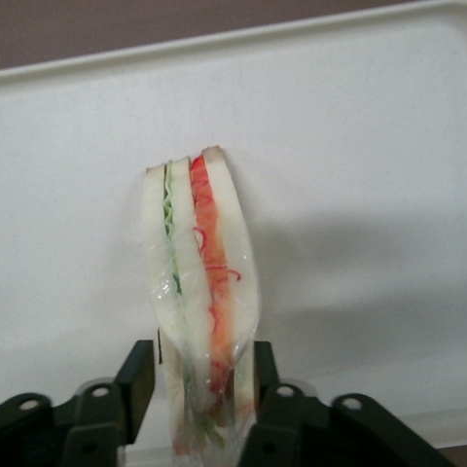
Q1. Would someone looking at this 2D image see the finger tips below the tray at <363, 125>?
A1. Yes.

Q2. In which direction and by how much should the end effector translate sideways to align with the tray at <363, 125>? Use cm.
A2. Right: 8.8 centimeters.

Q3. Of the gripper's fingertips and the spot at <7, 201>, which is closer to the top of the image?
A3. The spot at <7, 201>.

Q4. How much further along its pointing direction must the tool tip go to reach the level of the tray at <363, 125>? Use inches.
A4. 2.9 inches.

